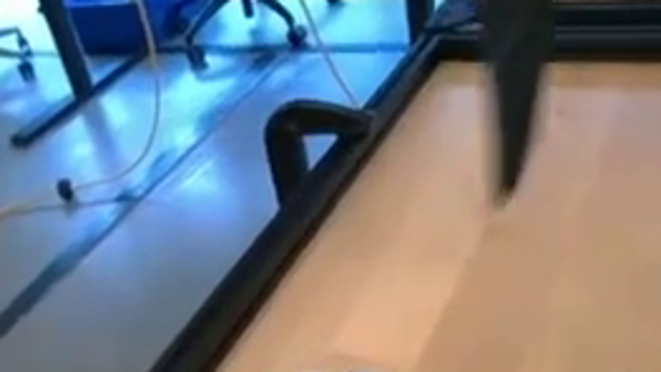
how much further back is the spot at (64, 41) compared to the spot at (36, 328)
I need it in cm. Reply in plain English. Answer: Something like 108.7 cm.
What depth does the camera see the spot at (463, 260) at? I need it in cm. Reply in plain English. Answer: It's about 46.6 cm away.
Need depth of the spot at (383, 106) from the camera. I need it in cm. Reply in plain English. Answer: Looks like 60.6 cm.
